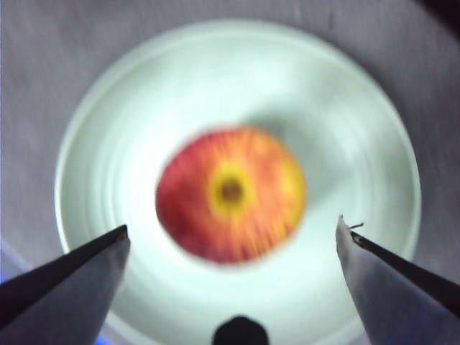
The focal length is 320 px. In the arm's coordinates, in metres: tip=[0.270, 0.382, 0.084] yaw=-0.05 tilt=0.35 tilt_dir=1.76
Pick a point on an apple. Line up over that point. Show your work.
Apple: pixel (230, 193)
Where the gripper would land: (236, 231)
Error right in the image: about -0.003 m
Error up in the image: about 0.017 m
Image right, in the arm's axes = (cos(yaw), sin(yaw)) = (cos(-0.05), sin(-0.05)) = (0.999, -0.050)
Image up, in the arm's axes = (-sin(yaw), cos(yaw)) = (0.050, 0.999)
Move = error right * image right + error up * image up = -0.003 * (0.999, -0.050) + 0.017 * (0.050, 0.999) = (-0.002, 0.017) m
Target = tip + move = (0.270, 0.382) + (-0.002, 0.017) = (0.268, 0.399) m
Length of the move = sqrt((-0.002)^2 + 0.017^2) = 0.017 m
Lined up before the move (within 0.02 m)? 0.017 < 0.02, so yes
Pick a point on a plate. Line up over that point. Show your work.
Plate: pixel (129, 107)
Where the gripper would land: (236, 231)
Error right in the image: about -0.070 m
Error up in the image: about 0.062 m
Image right, in the arm's axes = (cos(yaw), sin(yaw)) = (cos(-0.05), sin(-0.05)) = (0.999, -0.050)
Image up, in the arm's axes = (-sin(yaw), cos(yaw)) = (0.050, 0.999)
Move = error right * image right + error up * image up = -0.070 * (0.999, -0.050) + 0.062 * (0.050, 0.999) = (-0.067, 0.065) m
Target = tip + move = (0.270, 0.382) + (-0.067, 0.065) = (0.203, 0.447) m
Length of the move = sqrt((-0.067)^2 + 0.065^2) = 0.093 m
Lined up before the move (within 0.02 m)? 0.093 >= 0.02, so no
